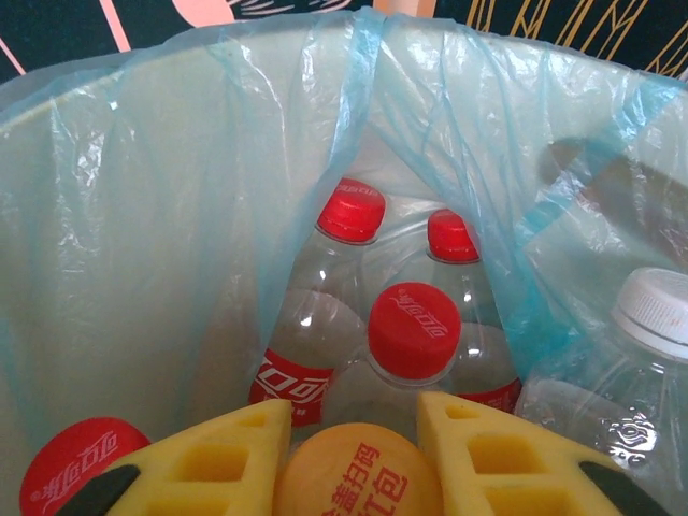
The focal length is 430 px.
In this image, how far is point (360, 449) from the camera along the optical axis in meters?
0.072

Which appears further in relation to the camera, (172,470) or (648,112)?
(648,112)

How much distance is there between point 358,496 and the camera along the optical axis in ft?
0.217

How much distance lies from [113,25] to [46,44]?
0.053 meters

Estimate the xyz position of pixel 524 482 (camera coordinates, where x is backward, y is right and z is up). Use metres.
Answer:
(-0.058, 0.025, -0.030)

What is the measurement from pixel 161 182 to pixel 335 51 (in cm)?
7.8

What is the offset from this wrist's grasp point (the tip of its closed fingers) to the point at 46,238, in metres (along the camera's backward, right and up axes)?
(-0.030, -0.089, 0.042)

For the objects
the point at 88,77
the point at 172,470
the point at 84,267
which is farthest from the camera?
the point at 84,267

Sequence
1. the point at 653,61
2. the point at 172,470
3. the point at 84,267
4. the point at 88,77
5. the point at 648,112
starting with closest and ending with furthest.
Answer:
the point at 172,470, the point at 88,77, the point at 84,267, the point at 648,112, the point at 653,61

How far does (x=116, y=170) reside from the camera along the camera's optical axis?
0.416ft

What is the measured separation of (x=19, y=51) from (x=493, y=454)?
389mm

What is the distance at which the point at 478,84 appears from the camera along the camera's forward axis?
0.173 meters

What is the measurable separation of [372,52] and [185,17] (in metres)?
0.193

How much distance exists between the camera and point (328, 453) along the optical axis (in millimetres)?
72

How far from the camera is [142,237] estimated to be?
145mm

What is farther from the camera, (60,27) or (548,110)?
(60,27)

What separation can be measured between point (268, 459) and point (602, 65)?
0.186 meters

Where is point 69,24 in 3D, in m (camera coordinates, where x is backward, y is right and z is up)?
(-0.287, -0.187, 0.163)

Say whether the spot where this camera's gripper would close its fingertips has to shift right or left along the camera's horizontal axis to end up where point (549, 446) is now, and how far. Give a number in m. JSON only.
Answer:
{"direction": "right", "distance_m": 0.031}

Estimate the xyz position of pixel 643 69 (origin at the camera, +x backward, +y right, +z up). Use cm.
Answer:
(-32.7, 23.3, 15.0)

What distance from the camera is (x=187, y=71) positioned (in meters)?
0.130

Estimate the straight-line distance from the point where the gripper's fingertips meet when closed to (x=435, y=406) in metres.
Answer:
0.020

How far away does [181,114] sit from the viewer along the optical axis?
13.2 cm

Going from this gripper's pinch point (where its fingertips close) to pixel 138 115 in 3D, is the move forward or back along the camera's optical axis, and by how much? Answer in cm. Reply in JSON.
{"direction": "forward", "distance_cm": 3.0}

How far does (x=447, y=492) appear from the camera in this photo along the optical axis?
0.204ft

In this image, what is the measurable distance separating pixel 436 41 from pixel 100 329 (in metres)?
0.168
